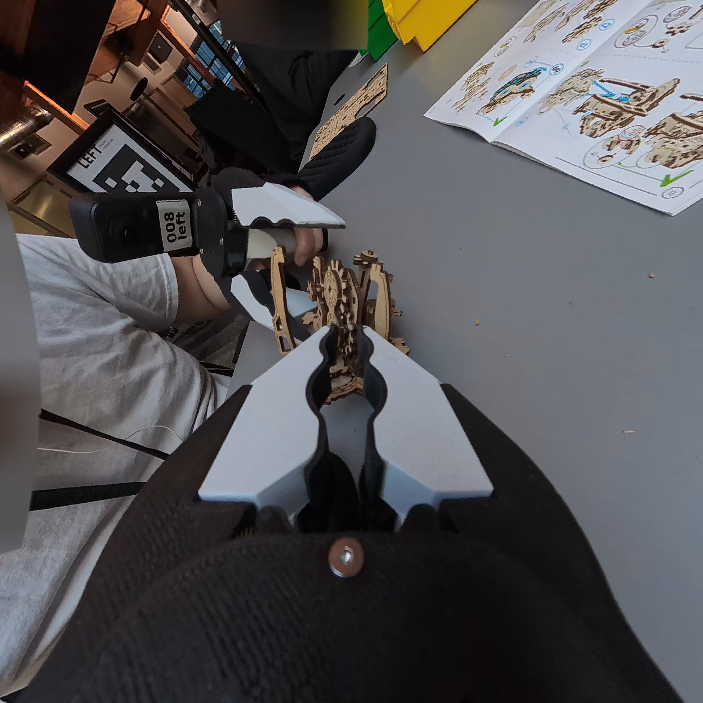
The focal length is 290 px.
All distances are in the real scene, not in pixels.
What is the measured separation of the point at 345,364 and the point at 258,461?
0.102m

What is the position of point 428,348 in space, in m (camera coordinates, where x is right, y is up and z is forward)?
(0.046, 0.002, 0.176)

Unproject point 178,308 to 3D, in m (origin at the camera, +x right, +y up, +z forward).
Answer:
(-0.258, 0.064, 0.441)

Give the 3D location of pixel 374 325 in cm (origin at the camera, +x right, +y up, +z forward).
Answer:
(1.2, 1.4, 15.9)

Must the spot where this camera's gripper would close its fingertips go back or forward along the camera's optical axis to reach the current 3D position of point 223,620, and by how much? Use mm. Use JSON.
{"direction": "back", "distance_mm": 110}

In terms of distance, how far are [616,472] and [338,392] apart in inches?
4.71

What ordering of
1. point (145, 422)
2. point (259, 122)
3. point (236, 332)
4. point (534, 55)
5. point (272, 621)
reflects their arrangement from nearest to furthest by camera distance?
point (272, 621)
point (534, 55)
point (145, 422)
point (259, 122)
point (236, 332)

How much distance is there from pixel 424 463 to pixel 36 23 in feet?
22.434

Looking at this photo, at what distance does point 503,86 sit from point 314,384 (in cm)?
30.6

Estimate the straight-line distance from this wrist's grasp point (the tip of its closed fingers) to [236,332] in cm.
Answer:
244.2

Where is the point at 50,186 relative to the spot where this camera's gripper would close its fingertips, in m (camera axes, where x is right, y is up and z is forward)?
(-4.487, 2.451, 4.242)

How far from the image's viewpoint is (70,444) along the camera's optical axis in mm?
274

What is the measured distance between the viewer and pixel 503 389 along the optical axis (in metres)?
0.137

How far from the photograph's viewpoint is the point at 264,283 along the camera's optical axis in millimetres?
241

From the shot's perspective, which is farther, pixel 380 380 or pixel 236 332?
pixel 236 332

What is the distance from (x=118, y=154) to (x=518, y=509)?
111.5cm

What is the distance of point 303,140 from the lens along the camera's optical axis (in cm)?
110.3

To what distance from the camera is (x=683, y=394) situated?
0.323 ft

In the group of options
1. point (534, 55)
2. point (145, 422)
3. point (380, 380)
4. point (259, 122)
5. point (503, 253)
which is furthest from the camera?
point (259, 122)

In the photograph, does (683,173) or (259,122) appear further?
(259,122)

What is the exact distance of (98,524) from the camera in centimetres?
27.1

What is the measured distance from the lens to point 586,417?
4.43 inches

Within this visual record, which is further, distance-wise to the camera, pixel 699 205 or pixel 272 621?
pixel 699 205

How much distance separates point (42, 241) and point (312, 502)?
431 mm

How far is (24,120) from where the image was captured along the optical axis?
4.228m

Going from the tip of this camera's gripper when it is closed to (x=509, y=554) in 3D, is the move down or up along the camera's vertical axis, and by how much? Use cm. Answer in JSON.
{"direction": "down", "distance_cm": 5.0}

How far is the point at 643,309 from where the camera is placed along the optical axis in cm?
11.7
